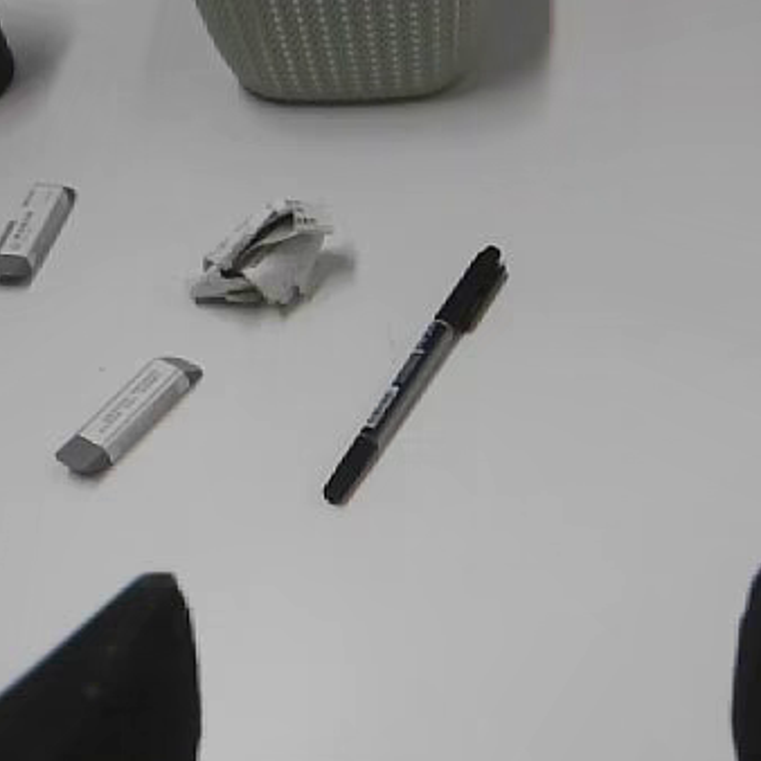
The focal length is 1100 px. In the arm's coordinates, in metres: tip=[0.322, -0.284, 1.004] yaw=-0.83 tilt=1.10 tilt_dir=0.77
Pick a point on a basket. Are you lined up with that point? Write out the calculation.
Basket: at (332, 3)
Spot straight below the gripper: below the image
Gap right in the image: about -0.064 m
Gap up in the image: about 0.400 m
Image right, in the arm's axes = (cos(yaw), sin(yaw)) = (cos(-0.83), sin(-0.83)) = (0.675, -0.738)
Image up, in the arm's axes = (-sin(yaw), cos(yaw)) = (0.738, 0.675)
Move = gap right * image right + gap up * image up = -0.064 * (0.675, -0.738) + 0.400 * (0.738, 0.675) = (0.252, 0.317) m
Target = tip + move = (0.322, -0.284) + (0.252, 0.317) = (0.574, 0.033) m
Length of the move = sqrt(0.252^2 + 0.317^2) = 0.405 m
Lined up (within 0.02 m)? 0.405 >= 0.02, so no
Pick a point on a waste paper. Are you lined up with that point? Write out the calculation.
Waste paper: at (264, 257)
Spot straight below the gripper: below the image
Gap right in the image: about -0.091 m
Gap up in the image: about 0.280 m
Image right, in the arm's axes = (cos(yaw), sin(yaw)) = (cos(-0.83), sin(-0.83)) = (0.675, -0.738)
Image up, in the arm's axes = (-sin(yaw), cos(yaw)) = (0.738, 0.675)
Move = gap right * image right + gap up * image up = -0.091 * (0.675, -0.738) + 0.280 * (0.738, 0.675) = (0.145, 0.256) m
Target = tip + move = (0.322, -0.284) + (0.145, 0.256) = (0.467, -0.028) m
Length of the move = sqrt(0.145^2 + 0.256^2) = 0.294 m
Lined up (within 0.02 m)? 0.294 >= 0.02, so no
